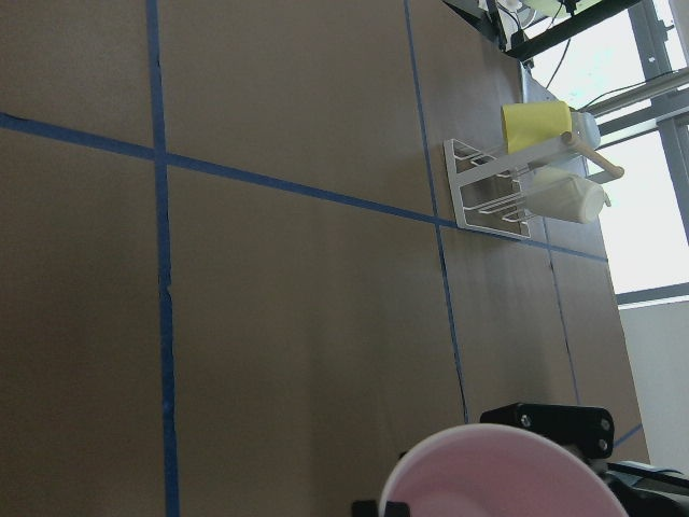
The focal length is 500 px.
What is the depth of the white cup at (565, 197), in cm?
68.1
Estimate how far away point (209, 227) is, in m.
0.403
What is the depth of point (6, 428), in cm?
27.6
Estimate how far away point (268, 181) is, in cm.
46.1
